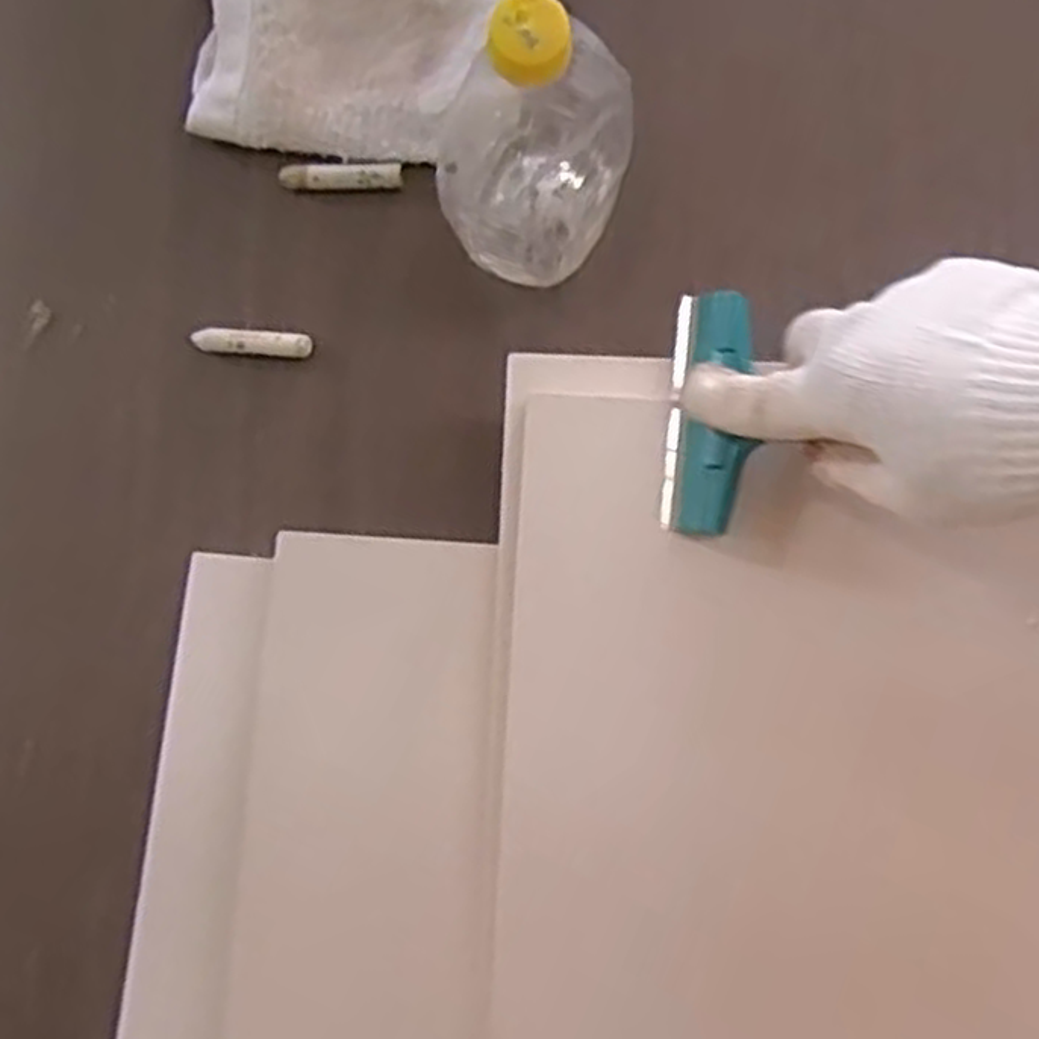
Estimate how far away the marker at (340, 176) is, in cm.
57.8
